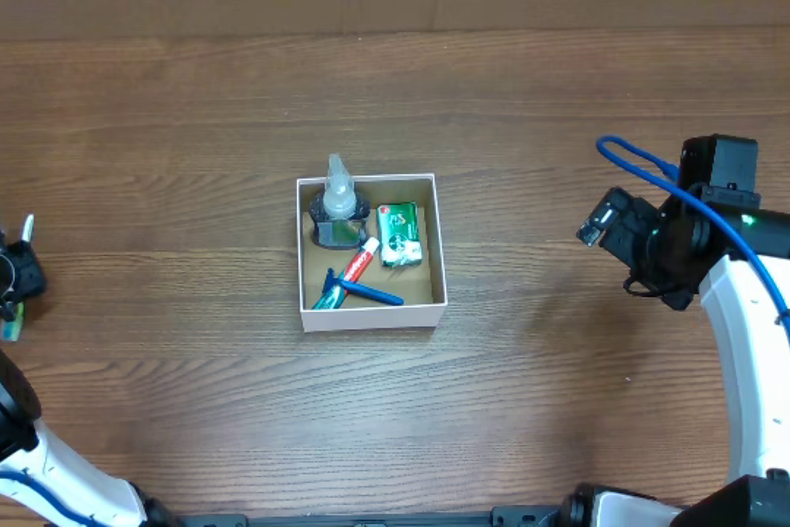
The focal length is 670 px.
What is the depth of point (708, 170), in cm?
58.9
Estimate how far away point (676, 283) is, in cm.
70.2
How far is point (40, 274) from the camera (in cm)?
84.1
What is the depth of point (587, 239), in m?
0.729
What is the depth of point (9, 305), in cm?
83.9
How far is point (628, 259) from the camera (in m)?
0.702
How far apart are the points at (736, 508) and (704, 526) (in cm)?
4.1
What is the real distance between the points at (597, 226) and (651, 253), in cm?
8.0
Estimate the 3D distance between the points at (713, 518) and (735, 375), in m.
0.106
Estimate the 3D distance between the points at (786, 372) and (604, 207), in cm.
30.6
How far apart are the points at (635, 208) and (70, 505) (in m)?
0.622
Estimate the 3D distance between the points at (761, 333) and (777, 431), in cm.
7.4
